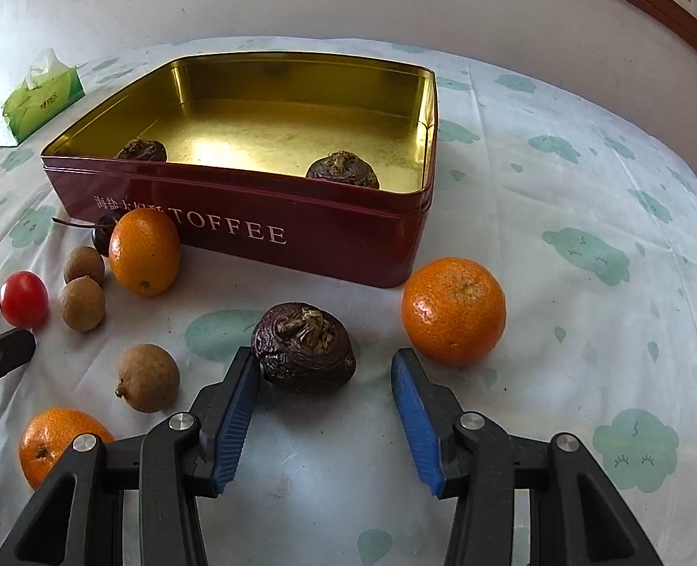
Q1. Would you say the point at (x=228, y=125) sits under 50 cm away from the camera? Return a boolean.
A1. true

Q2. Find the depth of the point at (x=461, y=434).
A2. around 7.5 cm

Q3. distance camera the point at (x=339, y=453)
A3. around 10.8 cm

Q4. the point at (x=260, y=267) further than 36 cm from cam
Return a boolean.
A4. false

